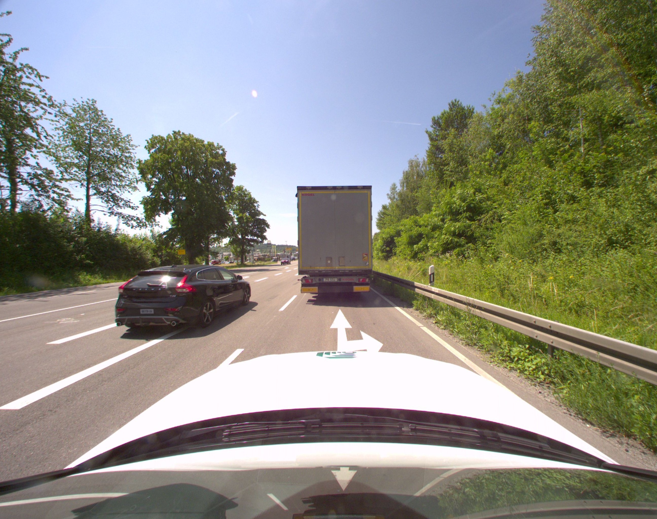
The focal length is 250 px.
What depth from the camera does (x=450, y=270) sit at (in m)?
12.6

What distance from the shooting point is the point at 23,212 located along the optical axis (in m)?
17.8

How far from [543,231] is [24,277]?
94.5 feet

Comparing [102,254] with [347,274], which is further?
[102,254]

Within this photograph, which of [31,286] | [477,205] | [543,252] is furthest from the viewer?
[31,286]

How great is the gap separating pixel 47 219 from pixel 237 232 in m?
34.4

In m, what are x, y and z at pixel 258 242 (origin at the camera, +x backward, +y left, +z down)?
(-60.64, 18.44, -3.75)

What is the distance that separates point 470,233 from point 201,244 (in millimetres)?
33317

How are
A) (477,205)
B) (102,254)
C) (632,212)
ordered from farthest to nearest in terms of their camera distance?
(102,254) > (477,205) > (632,212)

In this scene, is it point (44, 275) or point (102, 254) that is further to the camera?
point (102, 254)

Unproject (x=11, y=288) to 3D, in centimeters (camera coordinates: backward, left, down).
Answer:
(-1453, 1902, 179)

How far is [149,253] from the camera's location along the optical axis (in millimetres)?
30876

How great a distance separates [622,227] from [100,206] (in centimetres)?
3607

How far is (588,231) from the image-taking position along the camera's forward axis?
7.73m

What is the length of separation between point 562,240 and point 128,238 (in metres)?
35.9

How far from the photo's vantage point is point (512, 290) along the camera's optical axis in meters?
7.53

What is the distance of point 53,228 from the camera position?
63.2 ft

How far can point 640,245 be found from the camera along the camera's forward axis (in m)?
6.45

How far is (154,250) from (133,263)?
345 inches

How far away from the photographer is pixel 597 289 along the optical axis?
17.7 ft

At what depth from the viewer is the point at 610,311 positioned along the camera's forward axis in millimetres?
4878

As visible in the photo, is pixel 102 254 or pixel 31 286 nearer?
pixel 31 286

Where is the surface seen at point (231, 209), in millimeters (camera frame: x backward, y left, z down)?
(-55798, 23012, -10928)
